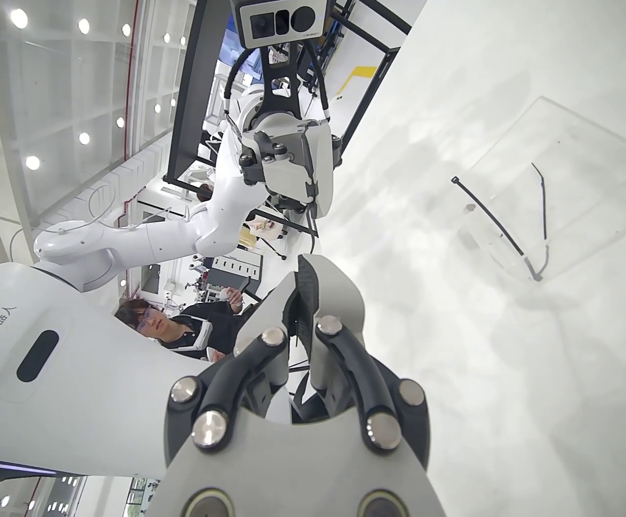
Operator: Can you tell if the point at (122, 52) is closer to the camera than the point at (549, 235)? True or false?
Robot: false
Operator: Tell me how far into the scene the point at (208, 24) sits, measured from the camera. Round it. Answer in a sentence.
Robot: I'd estimate 63 centimeters.
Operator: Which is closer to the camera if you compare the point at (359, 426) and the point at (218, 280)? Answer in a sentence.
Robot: I'd say the point at (359, 426).
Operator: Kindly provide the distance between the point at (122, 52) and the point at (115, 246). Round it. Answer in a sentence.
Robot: They're about 484 centimeters apart.
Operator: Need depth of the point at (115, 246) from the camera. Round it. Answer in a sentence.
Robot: The depth is 47 centimeters.
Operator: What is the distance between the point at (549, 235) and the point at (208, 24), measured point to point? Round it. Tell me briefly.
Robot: Best guess: 91 centimeters.
